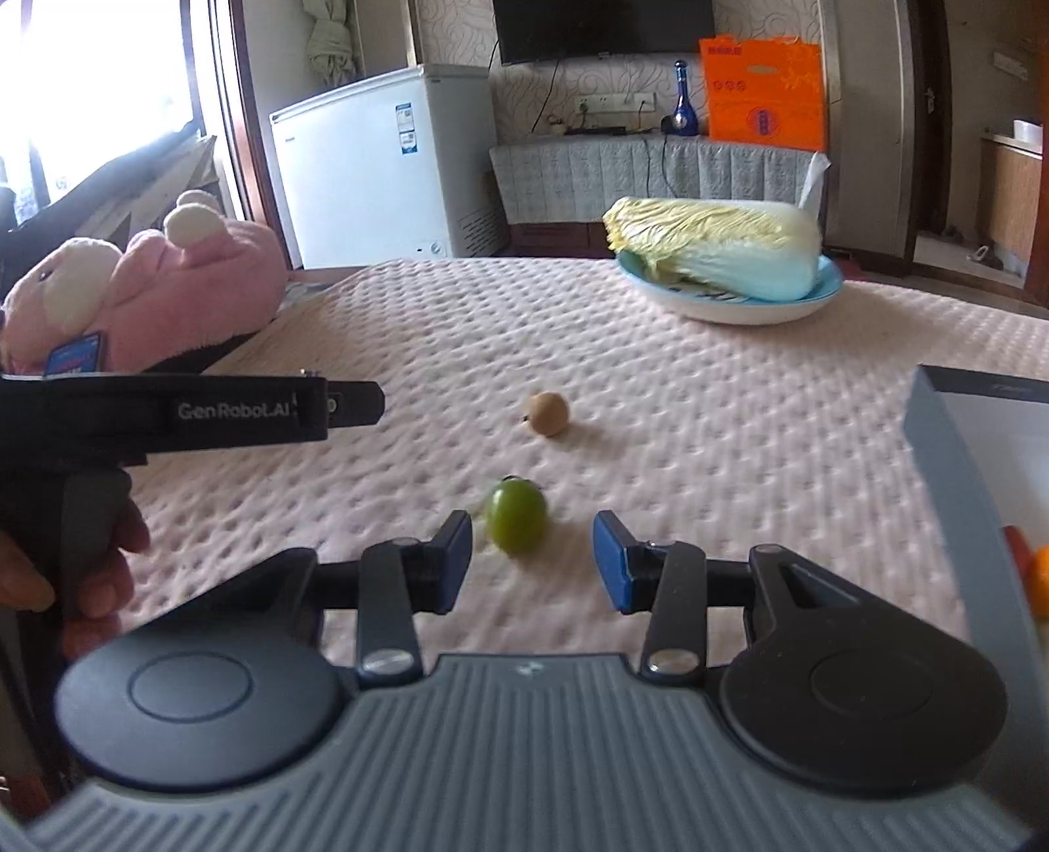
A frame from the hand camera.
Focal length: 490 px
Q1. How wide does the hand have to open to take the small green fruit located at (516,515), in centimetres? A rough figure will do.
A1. 3 centimetres

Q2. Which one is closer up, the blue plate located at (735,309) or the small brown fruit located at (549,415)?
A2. The small brown fruit

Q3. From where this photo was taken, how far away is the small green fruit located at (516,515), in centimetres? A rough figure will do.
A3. 19 centimetres

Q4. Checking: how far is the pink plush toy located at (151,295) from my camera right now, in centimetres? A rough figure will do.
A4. 34 centimetres

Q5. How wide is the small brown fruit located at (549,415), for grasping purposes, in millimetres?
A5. 24 millimetres

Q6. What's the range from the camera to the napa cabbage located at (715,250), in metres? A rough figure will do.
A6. 0.36 metres

